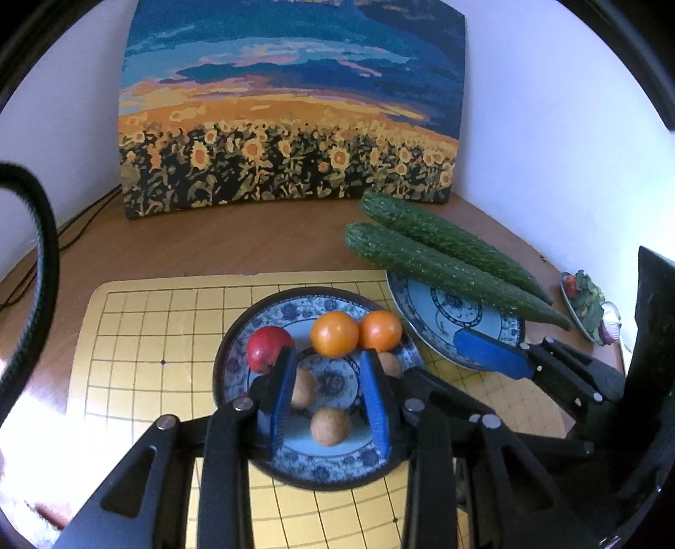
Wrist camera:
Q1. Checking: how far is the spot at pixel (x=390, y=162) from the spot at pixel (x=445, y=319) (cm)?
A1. 23.3 cm.

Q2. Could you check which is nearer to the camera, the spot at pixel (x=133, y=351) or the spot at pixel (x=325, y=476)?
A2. The spot at pixel (x=325, y=476).

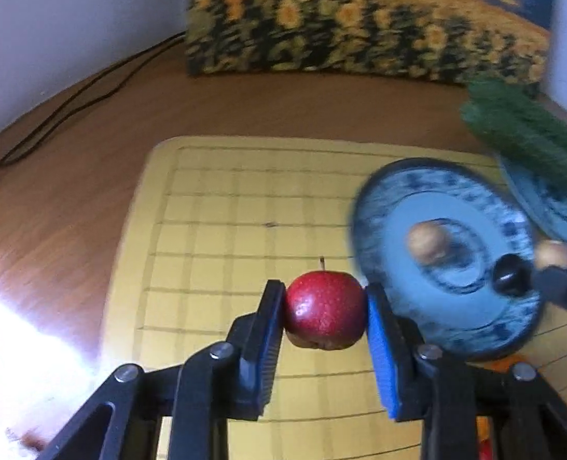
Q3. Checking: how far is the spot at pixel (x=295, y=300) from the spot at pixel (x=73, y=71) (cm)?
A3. 36.3 cm.

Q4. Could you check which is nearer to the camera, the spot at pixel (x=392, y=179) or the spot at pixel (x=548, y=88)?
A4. The spot at pixel (x=392, y=179).

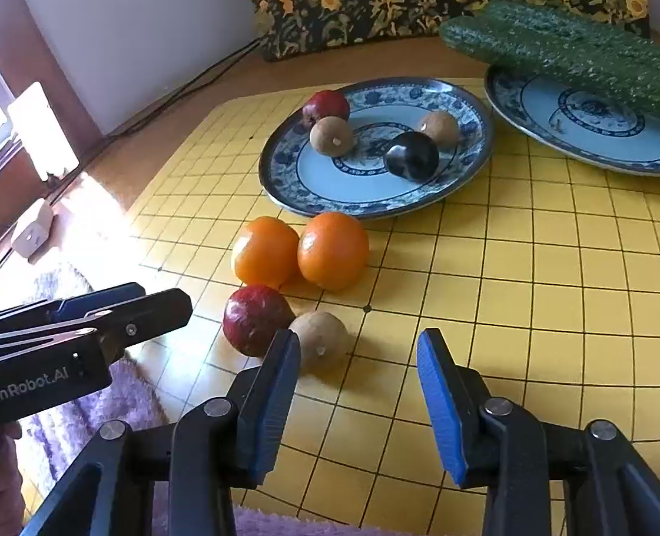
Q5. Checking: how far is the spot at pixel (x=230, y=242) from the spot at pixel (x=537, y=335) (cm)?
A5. 17.2 cm.

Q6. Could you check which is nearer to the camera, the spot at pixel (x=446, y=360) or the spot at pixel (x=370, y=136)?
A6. The spot at pixel (x=446, y=360).

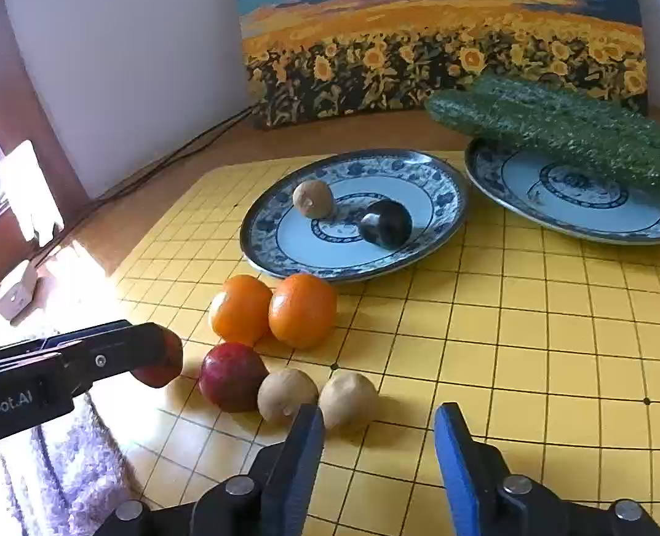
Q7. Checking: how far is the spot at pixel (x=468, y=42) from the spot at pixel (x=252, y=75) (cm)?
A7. 26.6 cm.

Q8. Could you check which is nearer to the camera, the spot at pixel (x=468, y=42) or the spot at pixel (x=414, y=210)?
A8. The spot at pixel (x=414, y=210).

